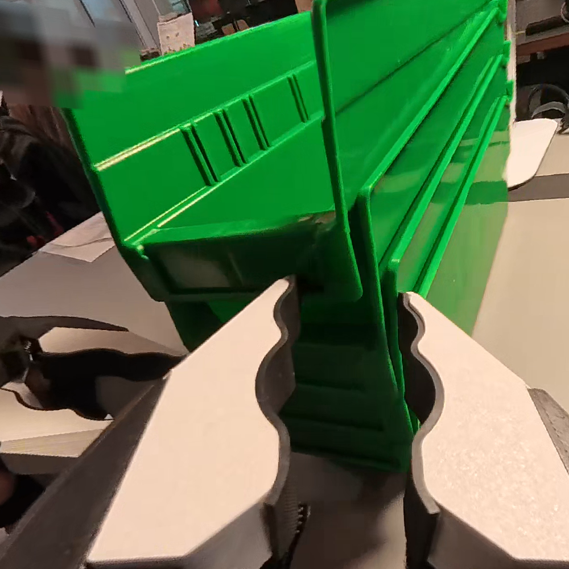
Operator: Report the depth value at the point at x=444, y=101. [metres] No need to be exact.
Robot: around 0.22 metres
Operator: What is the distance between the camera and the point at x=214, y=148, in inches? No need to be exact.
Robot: around 9 inches
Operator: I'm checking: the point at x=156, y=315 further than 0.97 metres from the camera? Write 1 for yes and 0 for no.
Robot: 0
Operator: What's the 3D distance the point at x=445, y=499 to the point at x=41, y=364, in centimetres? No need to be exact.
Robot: around 23 centimetres
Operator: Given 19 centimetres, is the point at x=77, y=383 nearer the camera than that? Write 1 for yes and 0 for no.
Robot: 0
